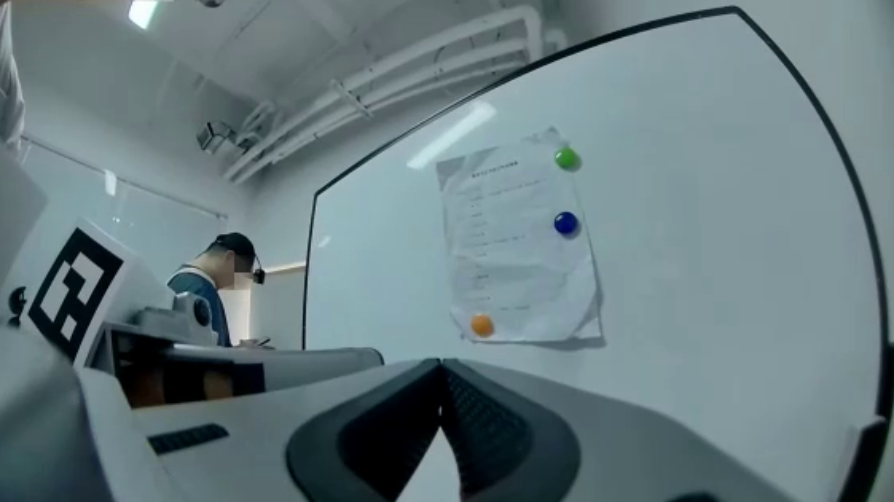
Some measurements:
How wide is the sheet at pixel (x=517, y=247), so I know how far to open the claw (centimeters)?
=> 21.4 cm.
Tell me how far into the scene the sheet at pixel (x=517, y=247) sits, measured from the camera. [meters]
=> 0.326 m.
